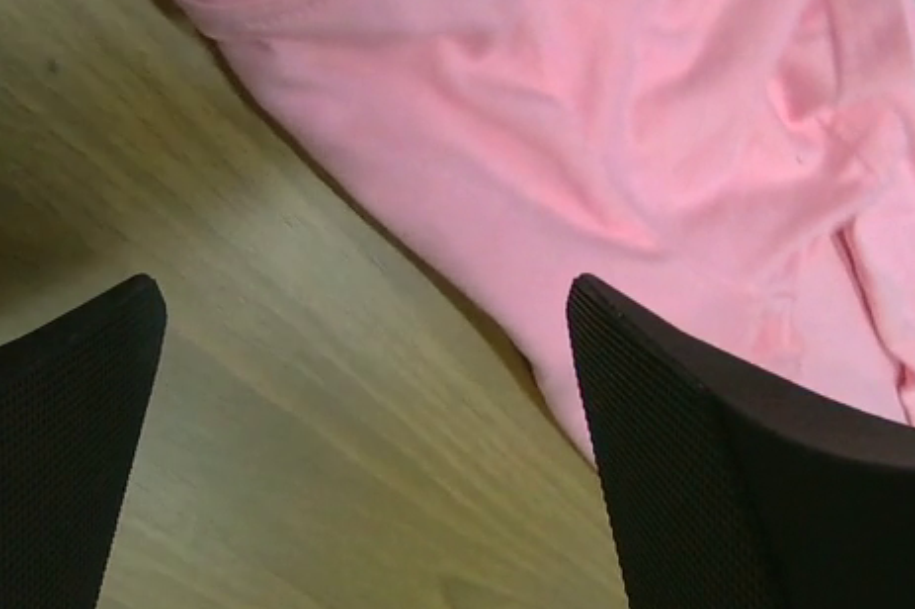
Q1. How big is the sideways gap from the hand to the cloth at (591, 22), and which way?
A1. Right: 61 mm.

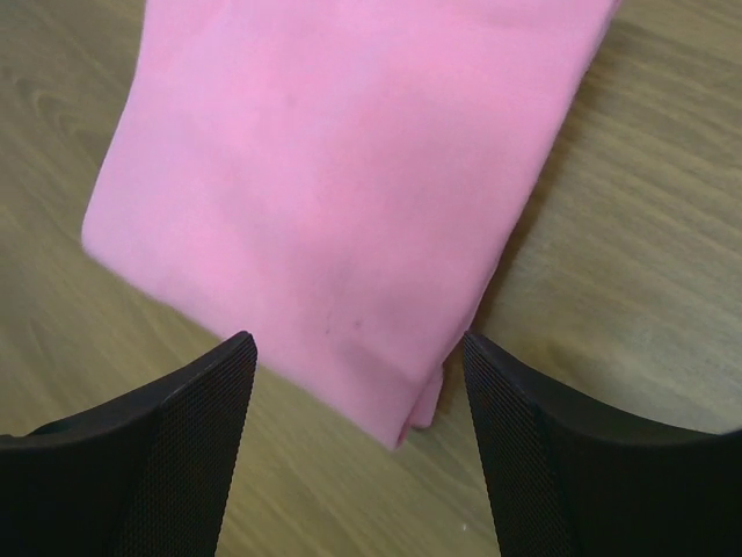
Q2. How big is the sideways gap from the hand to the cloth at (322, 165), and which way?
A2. Left: 19 mm.

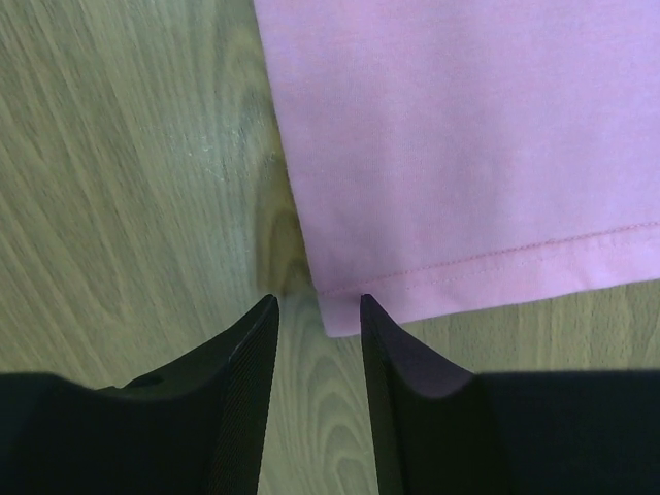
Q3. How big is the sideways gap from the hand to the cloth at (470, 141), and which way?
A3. Right: 51 mm.

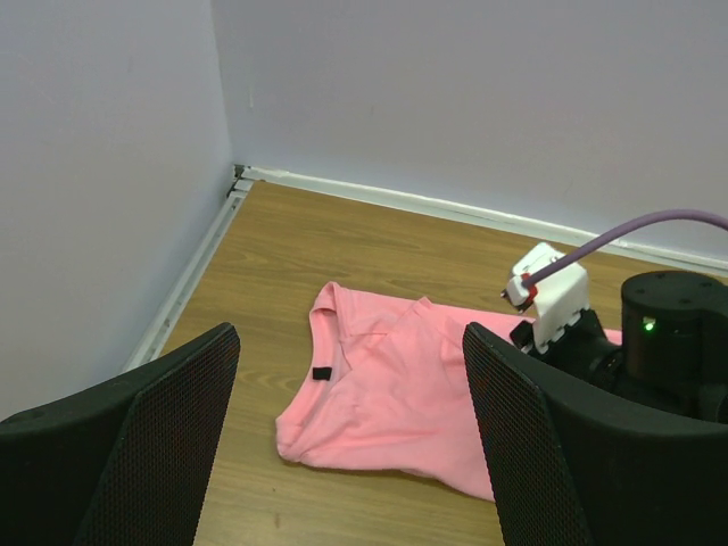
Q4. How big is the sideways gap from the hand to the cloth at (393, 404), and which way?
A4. Right: 33 mm.

